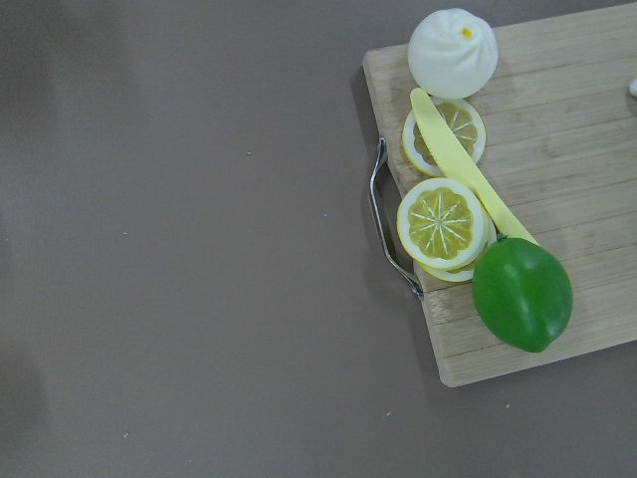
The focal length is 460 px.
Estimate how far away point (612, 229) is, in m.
0.330
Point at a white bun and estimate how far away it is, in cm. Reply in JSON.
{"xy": [453, 51], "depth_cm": 29.7}
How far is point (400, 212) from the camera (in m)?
0.304
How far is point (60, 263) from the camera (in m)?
0.321
